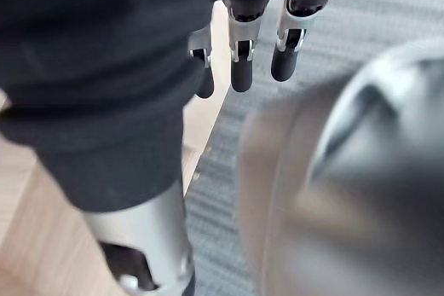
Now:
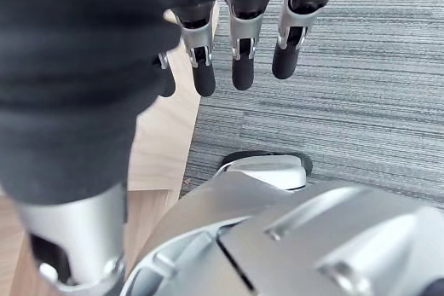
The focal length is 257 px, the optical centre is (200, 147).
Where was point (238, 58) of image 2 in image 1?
on the gripper
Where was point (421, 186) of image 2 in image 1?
hidden
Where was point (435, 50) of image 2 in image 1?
out of view
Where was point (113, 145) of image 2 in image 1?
on the gripper
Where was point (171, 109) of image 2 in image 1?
hidden
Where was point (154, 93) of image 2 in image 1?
on the gripper
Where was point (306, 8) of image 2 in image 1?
on the gripper
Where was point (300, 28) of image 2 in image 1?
on the gripper
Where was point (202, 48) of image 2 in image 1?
on the gripper
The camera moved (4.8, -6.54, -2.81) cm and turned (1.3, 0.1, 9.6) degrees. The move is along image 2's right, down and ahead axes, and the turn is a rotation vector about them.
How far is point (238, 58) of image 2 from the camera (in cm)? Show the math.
Same point in image 1: it moves with the camera, so can't triangulate
Depth by eye ≈ 18.4 cm
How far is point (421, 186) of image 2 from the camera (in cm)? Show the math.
Same point in image 1: hidden, so can't triangulate
Depth by eye ≈ 47.8 cm
